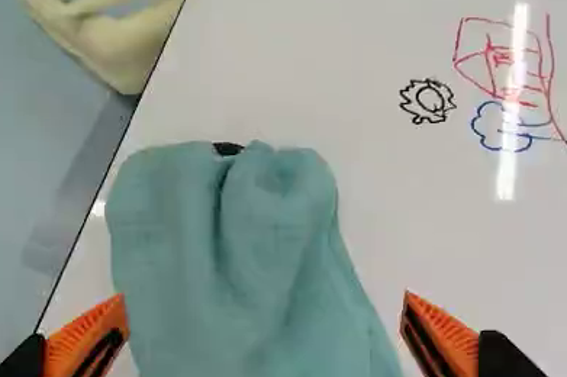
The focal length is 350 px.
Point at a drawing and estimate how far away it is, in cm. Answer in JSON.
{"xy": [425, 96], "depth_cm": 31.2}
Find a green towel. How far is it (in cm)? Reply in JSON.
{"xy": [264, 353], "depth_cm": 21.5}
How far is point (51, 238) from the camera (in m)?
1.066
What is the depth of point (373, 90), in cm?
31.4
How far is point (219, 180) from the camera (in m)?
0.233
